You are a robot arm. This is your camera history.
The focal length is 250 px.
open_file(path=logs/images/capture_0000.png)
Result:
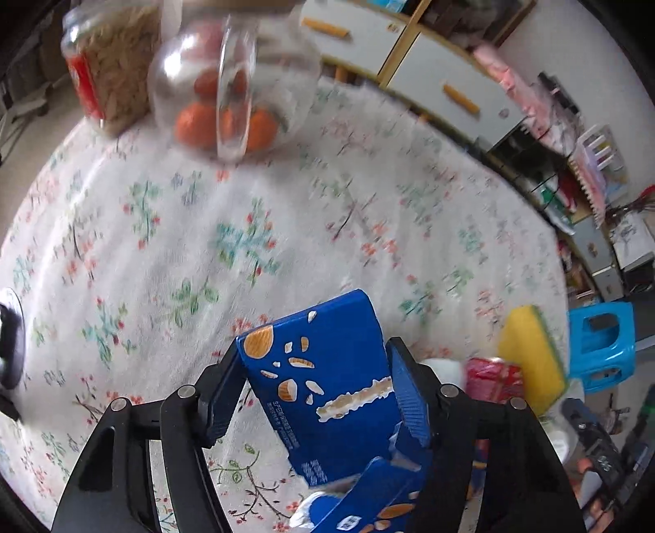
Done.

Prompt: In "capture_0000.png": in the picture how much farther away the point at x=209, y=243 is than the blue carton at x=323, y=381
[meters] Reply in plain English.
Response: The additional distance from the camera to the point at x=209, y=243, beyond the blue carton at x=323, y=381, is 0.057 metres.

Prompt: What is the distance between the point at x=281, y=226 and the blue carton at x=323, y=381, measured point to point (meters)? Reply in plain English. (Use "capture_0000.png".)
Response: Going straight from the point at x=281, y=226 to the blue carton at x=323, y=381 covers 0.114 metres.

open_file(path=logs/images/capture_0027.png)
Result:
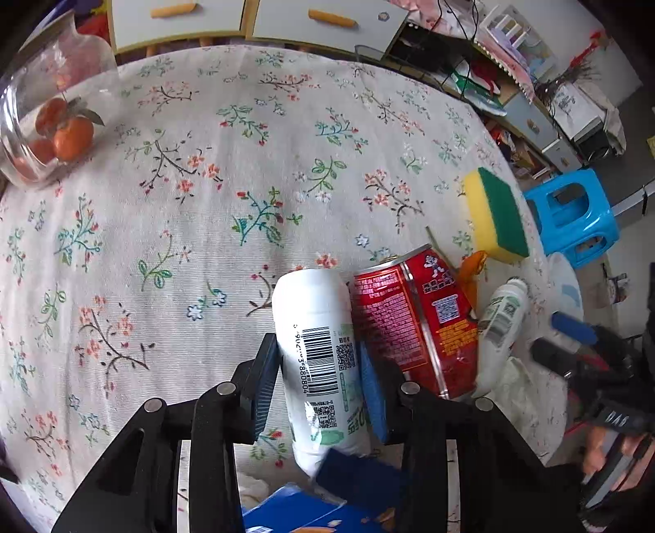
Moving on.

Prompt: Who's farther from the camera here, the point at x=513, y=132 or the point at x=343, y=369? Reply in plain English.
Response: In terms of distance to the camera, between the point at x=513, y=132 and the point at x=343, y=369 the larger belongs to the point at x=513, y=132.

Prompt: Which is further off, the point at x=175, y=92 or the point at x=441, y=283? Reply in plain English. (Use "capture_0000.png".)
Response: Comparing how far the point at x=175, y=92 and the point at x=441, y=283 are from the camera, the farther is the point at x=441, y=283.

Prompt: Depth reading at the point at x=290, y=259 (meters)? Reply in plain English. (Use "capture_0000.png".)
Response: The point at x=290, y=259 has a depth from the camera of 0.170 metres.

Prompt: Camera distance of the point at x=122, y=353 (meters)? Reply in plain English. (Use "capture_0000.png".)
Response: The camera sees the point at x=122, y=353 at a depth of 0.117 metres.

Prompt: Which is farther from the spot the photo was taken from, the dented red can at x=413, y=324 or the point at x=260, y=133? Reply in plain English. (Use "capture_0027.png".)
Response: Between the dented red can at x=413, y=324 and the point at x=260, y=133, the one lying at greater depth is the point at x=260, y=133.

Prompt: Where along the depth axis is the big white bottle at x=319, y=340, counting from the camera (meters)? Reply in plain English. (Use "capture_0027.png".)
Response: The big white bottle at x=319, y=340 lies at roughly 0.107 metres from the camera.

